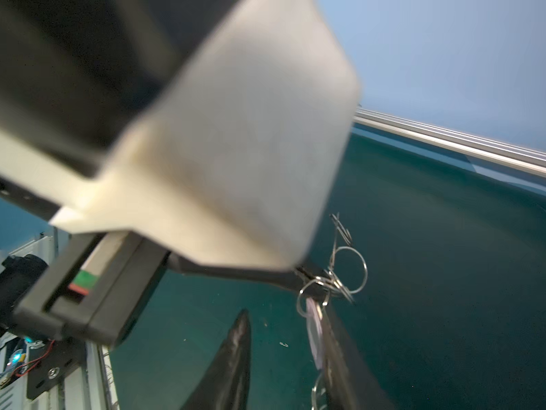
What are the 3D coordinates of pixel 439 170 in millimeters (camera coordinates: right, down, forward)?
(382, -76, 506)

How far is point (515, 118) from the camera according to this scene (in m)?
0.395

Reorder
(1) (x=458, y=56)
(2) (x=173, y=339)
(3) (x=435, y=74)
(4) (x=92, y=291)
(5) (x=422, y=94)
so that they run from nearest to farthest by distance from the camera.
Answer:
(4) (x=92, y=291)
(2) (x=173, y=339)
(1) (x=458, y=56)
(3) (x=435, y=74)
(5) (x=422, y=94)

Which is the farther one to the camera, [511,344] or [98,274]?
[511,344]

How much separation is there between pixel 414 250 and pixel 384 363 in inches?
6.98

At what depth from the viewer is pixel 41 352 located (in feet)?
1.269

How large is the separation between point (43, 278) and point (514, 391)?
1.368ft

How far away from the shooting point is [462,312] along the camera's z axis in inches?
12.39

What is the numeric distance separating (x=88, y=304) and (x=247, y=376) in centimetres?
7.1

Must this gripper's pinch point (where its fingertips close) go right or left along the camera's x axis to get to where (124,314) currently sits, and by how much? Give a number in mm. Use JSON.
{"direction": "left", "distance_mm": 47}

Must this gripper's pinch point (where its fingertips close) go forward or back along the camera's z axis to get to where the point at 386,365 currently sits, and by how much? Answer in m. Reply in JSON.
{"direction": "forward", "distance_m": 0.197}

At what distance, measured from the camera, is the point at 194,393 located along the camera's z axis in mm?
64

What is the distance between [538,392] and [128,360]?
20.12 inches

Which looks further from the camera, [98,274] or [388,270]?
[388,270]

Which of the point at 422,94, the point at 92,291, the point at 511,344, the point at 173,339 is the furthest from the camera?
the point at 422,94

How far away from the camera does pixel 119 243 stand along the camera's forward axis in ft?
0.248

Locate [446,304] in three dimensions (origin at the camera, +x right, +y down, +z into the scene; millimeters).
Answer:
(246, 131, 325)

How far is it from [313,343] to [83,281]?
0.279 ft

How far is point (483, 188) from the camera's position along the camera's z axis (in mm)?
447

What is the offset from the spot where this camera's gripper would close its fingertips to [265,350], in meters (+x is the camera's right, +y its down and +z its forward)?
(-0.011, 0.144, 0.236)

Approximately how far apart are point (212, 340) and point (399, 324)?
267mm

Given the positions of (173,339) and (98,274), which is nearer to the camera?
(98,274)

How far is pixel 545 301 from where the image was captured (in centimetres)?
30.3

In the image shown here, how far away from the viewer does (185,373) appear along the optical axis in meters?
0.335

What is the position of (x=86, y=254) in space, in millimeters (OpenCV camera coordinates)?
(-58, 14, 76)

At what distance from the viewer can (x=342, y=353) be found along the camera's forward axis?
0.221ft

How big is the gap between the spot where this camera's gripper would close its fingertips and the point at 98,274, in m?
0.065
